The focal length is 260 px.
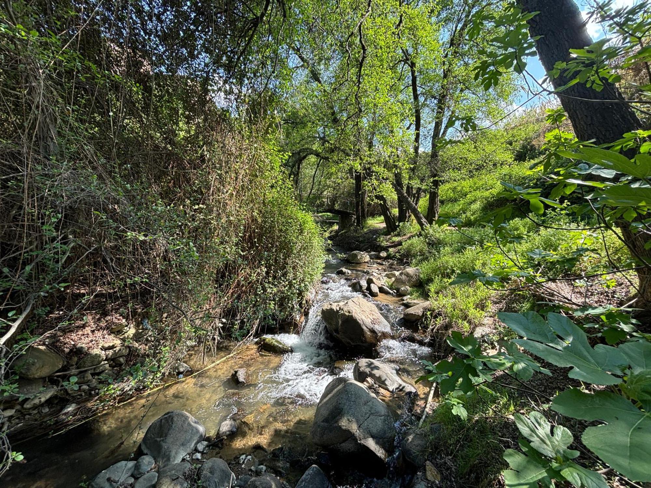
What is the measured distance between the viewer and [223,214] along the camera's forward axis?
3.51 meters

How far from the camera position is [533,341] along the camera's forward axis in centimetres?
70

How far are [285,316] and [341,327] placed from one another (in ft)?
3.73

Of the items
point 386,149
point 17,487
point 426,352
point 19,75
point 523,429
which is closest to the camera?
point 523,429

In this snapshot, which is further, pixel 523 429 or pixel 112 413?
pixel 112 413

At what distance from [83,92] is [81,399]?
3.22 meters

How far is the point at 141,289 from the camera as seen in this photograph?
3236 mm

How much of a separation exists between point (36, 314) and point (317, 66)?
5685 mm

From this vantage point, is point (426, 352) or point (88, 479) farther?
point (426, 352)

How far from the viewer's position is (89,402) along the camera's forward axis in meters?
2.90

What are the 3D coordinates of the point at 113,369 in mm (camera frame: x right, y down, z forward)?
(-2507, 1490, 3072)

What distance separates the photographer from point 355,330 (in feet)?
14.8

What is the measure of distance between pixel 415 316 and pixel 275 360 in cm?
270

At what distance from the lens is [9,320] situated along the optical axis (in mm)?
2426

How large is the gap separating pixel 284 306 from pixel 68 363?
2.90 metres

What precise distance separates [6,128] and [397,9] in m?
9.19

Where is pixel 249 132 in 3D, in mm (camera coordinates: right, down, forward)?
(-1143, -1670, 3887)

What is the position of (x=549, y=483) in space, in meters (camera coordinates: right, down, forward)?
(0.67, 0.72, 0.78)

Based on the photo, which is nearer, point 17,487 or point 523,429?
point 523,429

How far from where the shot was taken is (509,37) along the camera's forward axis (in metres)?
1.19

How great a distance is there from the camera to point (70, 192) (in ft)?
6.88

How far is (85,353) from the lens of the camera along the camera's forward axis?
9.62 ft

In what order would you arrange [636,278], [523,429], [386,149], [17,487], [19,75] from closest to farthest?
[523,429] < [19,75] < [17,487] < [636,278] < [386,149]
